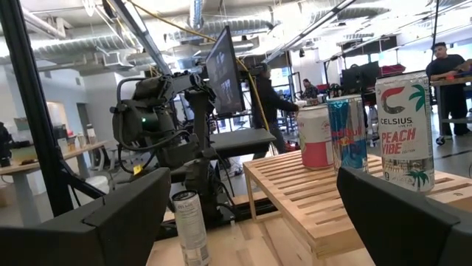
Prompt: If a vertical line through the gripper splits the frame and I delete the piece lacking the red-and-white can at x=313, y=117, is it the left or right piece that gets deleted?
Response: left

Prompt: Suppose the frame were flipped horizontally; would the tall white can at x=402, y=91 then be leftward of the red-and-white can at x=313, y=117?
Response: yes

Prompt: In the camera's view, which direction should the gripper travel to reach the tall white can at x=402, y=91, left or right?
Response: right

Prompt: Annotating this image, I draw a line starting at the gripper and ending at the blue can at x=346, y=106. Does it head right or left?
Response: right

